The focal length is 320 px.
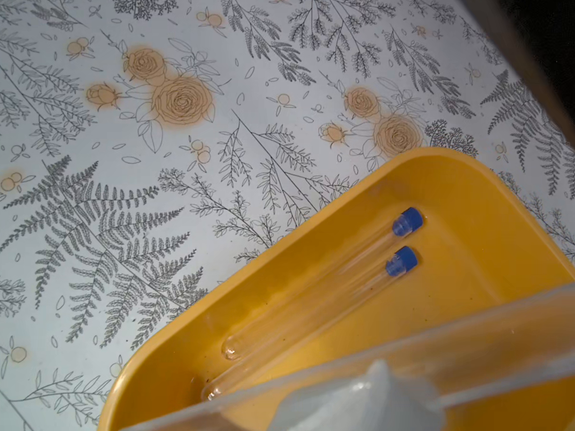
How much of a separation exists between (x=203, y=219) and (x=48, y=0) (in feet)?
0.630

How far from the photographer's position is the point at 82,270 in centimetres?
21.8

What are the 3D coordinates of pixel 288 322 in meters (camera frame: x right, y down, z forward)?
(0.003, 0.073, 0.227)

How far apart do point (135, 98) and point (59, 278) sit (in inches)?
4.82

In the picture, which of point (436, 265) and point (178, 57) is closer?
point (436, 265)

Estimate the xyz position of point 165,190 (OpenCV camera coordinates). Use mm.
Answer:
(-79, -15, 233)

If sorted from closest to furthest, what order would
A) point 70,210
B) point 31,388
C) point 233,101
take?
point 31,388 → point 70,210 → point 233,101

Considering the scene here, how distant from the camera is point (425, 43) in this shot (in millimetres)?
270

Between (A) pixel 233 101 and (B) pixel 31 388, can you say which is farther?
(A) pixel 233 101

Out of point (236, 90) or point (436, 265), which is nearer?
point (436, 265)

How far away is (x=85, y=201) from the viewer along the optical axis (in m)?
0.231

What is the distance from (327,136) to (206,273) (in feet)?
0.415

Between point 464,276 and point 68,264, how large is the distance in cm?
26.2

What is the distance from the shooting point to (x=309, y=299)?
0.227 m

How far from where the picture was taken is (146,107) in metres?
0.251

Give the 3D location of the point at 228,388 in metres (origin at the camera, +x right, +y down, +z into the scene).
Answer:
(-0.036, 0.104, 0.206)

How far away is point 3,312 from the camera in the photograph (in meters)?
0.212

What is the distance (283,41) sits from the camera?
0.269 metres

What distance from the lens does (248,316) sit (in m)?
0.220

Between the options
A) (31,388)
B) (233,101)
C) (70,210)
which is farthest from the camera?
(233,101)

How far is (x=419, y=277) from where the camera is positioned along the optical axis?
21.4 cm

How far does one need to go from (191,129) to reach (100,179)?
0.066 meters

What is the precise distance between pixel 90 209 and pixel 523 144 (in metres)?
0.327
